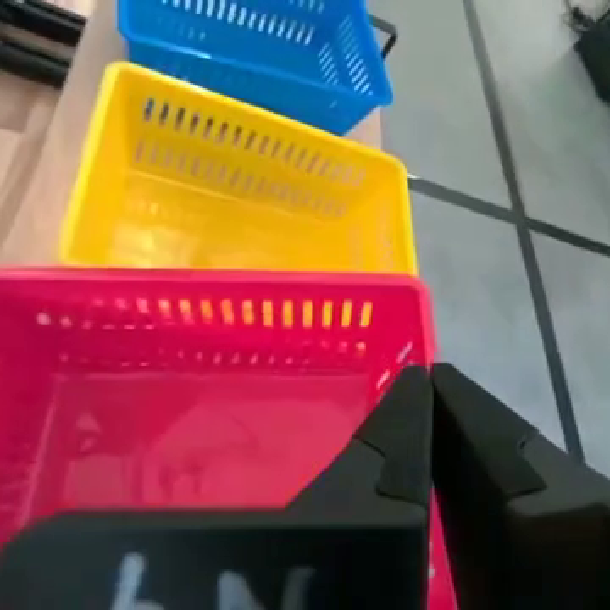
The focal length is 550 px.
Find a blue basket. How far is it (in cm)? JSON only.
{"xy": [283, 53], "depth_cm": 39.3}
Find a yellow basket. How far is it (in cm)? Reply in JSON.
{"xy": [219, 187], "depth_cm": 31.1}
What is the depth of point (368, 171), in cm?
31.4
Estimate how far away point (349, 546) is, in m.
0.033
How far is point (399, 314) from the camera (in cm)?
20.9
